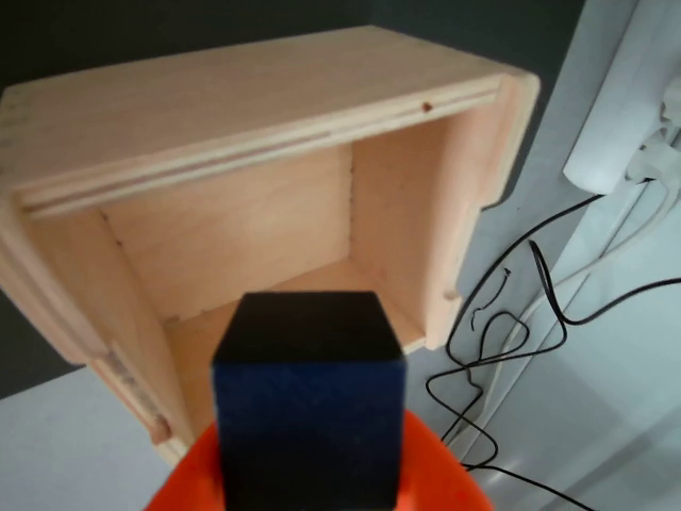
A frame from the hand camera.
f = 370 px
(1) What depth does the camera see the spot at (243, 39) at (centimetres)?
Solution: 14.6
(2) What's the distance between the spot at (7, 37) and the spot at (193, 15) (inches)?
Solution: 2.3
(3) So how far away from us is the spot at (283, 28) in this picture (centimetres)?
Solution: 15.0
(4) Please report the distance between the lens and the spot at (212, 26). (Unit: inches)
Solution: 5.4
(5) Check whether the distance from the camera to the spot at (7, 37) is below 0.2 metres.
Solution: yes
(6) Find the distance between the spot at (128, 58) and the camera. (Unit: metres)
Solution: 0.130
